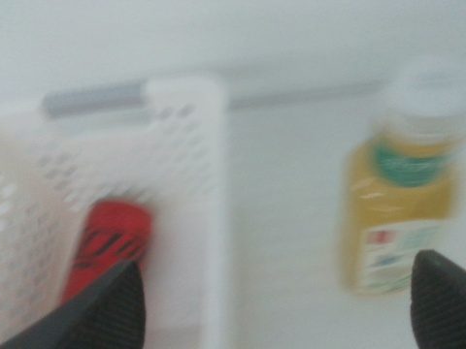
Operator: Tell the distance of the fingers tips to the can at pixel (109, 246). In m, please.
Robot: 0.272 meters
